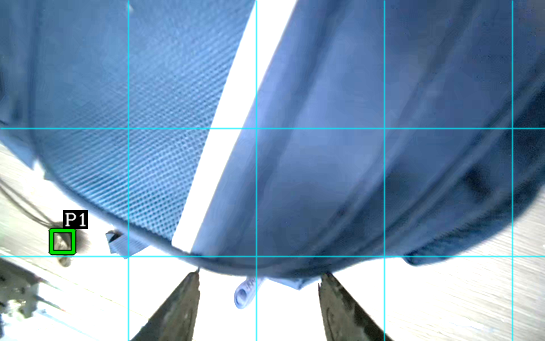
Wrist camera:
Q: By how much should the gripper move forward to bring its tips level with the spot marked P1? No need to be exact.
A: about 108 millimeters
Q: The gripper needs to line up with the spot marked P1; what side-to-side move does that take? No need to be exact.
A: left: 237 millimeters
